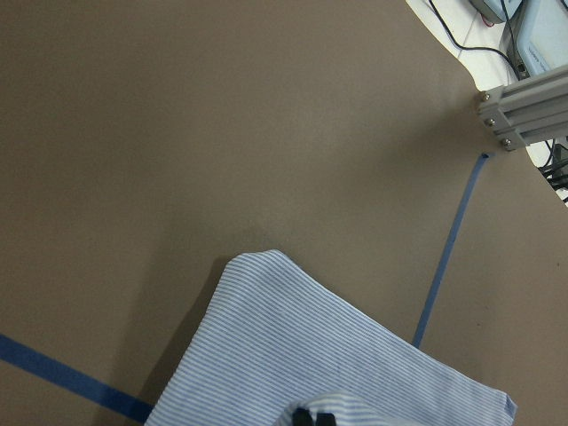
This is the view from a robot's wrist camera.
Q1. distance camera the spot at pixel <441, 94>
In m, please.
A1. approximately 0.409 metres

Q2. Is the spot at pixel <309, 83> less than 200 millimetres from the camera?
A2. no

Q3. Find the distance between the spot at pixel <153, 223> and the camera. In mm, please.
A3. approximately 248 millimetres

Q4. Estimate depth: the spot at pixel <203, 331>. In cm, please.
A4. approximately 25.2 centimetres

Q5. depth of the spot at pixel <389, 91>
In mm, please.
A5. approximately 370 millimetres

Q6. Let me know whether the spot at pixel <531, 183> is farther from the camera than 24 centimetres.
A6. yes

